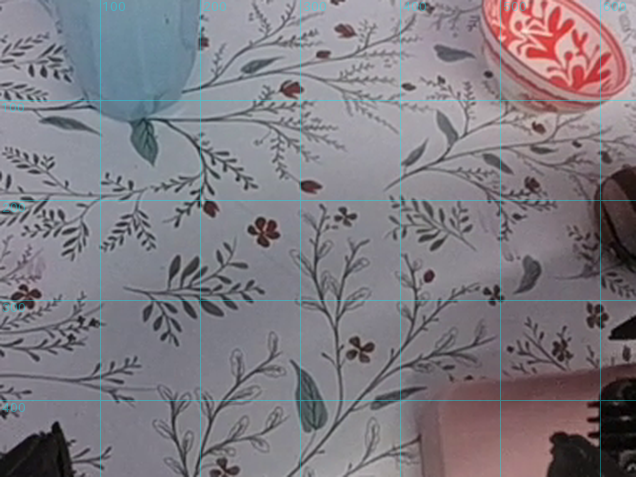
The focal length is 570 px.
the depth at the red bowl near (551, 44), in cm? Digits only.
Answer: 38.8
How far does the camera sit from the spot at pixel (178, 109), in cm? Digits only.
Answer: 33.1
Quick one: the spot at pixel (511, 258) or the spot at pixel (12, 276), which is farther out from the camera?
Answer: spot at pixel (511, 258)
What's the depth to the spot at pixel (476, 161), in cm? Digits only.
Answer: 34.8
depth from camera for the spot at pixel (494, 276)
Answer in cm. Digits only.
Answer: 30.8
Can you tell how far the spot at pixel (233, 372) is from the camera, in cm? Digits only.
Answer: 26.0
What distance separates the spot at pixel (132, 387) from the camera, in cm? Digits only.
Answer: 24.8
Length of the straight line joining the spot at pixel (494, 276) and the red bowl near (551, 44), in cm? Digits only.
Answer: 20.0
